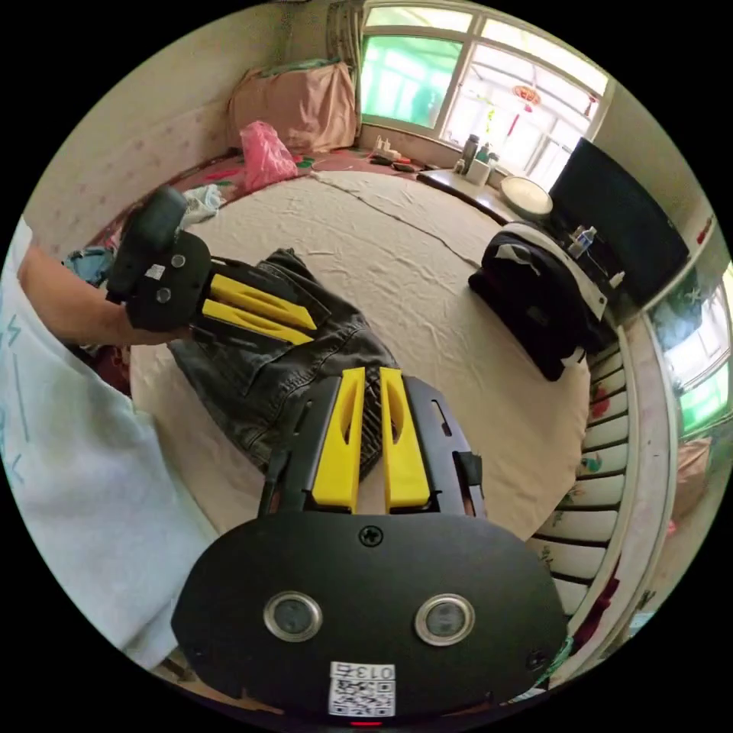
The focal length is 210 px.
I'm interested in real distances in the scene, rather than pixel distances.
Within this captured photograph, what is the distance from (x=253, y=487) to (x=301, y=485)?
0.237 metres

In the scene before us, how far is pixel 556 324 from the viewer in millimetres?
337

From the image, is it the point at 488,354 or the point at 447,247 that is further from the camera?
the point at 447,247

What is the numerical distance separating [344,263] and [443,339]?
9.70 inches

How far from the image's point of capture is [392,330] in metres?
0.355

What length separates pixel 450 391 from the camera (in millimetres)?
330

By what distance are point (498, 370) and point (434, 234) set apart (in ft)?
1.356

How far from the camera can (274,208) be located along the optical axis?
461 mm

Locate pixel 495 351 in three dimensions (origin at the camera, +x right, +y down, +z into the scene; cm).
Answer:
(25.2, -4.4, 37.8)

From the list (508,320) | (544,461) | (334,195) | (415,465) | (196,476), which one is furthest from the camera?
(334,195)

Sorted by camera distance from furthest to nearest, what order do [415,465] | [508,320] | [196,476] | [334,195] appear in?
[334,195], [508,320], [196,476], [415,465]

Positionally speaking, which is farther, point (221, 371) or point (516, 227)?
point (516, 227)

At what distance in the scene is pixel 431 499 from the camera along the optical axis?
0.060 metres

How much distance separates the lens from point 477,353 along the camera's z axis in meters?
0.369

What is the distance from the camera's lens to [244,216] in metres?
0.435

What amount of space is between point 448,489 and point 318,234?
0.536m

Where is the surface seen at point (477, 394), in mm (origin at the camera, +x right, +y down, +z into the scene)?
(186, 35, 336)

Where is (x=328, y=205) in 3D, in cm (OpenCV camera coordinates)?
(-11.2, -47.3, 49.1)

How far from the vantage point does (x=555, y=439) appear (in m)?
0.314

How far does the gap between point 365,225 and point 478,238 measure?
0.376 metres

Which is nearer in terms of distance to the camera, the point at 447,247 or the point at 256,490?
the point at 256,490

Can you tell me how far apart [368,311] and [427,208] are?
20.60 inches

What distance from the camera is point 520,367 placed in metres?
0.367
